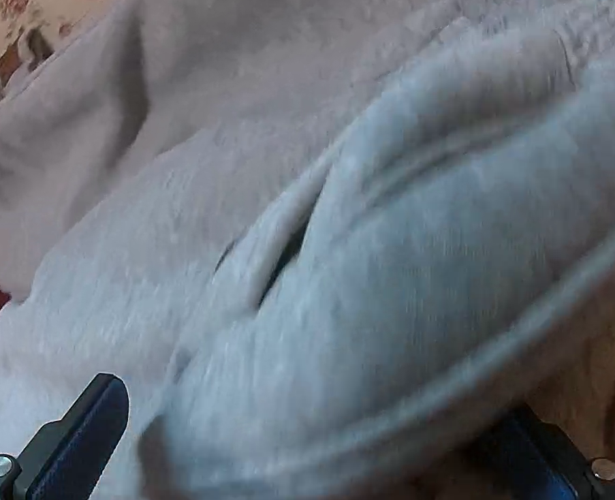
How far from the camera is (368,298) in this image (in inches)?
2.75

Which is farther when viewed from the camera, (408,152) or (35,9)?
(35,9)

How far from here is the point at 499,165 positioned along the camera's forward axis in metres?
0.067

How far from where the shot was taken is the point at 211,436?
8.8 centimetres

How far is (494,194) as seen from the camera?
0.213 ft

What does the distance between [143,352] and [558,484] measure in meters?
0.156

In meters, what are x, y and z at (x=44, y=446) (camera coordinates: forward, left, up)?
(0.071, 0.057, -0.043)

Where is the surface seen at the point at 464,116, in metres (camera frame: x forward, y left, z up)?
(0.075, -0.030, 0.026)

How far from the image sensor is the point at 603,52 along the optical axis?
3.02 inches

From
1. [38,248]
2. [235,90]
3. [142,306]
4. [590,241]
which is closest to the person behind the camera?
[590,241]

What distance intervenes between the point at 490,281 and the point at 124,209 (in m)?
0.214

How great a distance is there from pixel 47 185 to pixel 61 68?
0.351 feet

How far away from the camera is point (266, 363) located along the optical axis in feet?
0.271

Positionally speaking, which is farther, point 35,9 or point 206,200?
point 35,9

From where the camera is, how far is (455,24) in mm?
176

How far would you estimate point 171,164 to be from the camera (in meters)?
0.221

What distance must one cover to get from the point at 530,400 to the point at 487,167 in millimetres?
74

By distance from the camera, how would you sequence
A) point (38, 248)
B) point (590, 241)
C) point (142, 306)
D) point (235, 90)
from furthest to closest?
1. point (38, 248)
2. point (235, 90)
3. point (142, 306)
4. point (590, 241)

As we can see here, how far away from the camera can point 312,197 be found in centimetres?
11.0

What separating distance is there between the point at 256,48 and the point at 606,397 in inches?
10.52

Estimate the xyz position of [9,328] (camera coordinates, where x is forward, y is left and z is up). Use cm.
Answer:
(25.2, 22.3, -5.8)

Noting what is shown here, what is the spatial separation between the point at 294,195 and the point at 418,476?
0.297 ft

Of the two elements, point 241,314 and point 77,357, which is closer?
point 241,314
